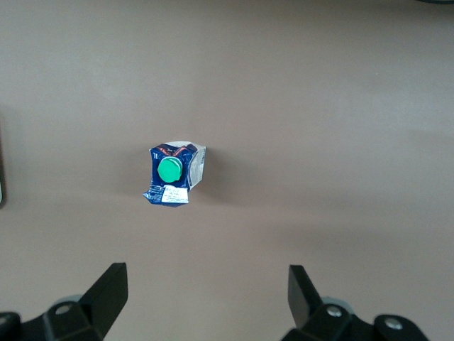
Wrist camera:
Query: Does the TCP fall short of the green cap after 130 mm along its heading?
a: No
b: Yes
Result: b
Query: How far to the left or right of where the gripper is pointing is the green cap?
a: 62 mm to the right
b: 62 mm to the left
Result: b
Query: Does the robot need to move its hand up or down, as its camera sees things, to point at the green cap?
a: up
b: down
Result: a
